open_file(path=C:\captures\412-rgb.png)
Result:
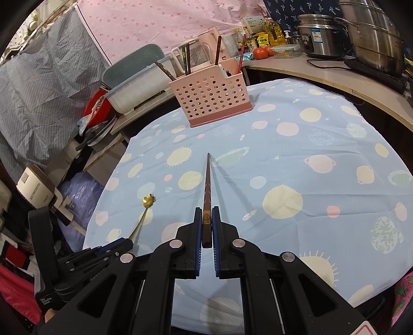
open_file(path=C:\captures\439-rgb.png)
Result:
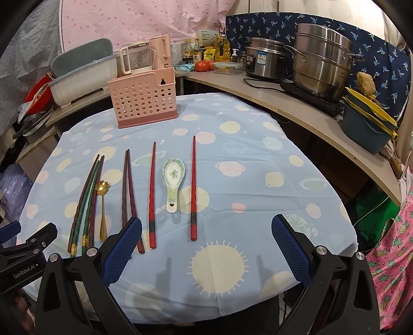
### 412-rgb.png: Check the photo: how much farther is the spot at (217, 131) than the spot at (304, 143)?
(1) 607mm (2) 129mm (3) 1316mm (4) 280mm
2

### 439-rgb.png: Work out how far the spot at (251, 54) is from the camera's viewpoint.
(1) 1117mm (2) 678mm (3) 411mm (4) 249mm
2

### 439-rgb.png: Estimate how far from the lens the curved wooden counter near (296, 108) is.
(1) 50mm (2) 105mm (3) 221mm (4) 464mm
4

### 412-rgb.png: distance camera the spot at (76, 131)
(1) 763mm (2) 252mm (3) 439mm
1

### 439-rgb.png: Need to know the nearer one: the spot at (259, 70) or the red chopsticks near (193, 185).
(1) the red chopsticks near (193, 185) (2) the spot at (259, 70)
1

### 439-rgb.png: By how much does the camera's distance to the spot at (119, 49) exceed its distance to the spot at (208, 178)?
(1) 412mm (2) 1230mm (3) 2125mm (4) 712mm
1

